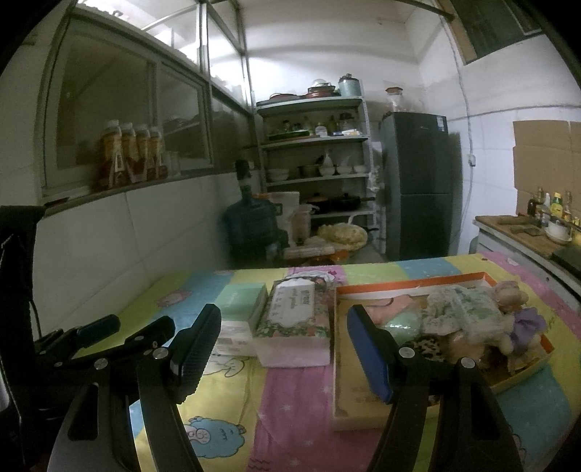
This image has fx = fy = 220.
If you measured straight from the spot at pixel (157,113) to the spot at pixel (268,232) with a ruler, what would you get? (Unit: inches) 29.2 inches
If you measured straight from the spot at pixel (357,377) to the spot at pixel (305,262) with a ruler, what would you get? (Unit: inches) 34.1 inches
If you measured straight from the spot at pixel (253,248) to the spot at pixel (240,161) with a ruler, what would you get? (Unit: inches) 16.6 inches
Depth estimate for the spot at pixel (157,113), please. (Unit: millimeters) 642 millimeters
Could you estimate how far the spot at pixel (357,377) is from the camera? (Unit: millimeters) 209 millimeters
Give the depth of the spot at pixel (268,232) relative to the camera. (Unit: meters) 1.067 meters
